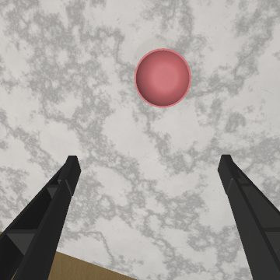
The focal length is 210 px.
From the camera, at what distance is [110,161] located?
48.7 centimetres

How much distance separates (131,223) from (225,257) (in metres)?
0.244

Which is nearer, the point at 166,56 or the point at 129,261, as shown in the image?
the point at 166,56

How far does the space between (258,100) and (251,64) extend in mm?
64

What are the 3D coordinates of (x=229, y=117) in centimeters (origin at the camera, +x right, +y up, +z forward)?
(16.8, 4.3, 39.0)

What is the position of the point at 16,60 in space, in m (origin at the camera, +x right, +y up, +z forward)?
(-0.255, 0.166, 0.453)

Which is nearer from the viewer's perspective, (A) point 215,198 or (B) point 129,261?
(A) point 215,198

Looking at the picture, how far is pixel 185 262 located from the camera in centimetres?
54.3

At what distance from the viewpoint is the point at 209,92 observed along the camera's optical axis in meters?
0.383

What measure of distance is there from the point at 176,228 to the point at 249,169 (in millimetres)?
225

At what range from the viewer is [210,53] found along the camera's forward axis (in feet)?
1.181

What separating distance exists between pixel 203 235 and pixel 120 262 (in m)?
0.257

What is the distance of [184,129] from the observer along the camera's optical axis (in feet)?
1.374

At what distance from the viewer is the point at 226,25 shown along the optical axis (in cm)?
34.0

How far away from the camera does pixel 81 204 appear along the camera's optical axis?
1.822 ft

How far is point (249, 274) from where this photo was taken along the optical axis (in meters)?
0.510
